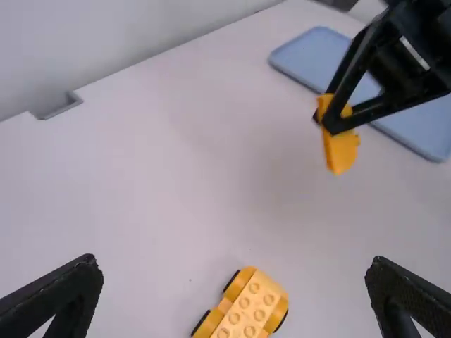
> Project the fingertip-to-yellow car vector onto the approach axis: how long is it?
approx. 9.2 cm
> How far should the hand move laterally to line up with the yellow car?
right: 1.8 cm
> wrist cam says up or down from the gripper axis for the yellow car?
down
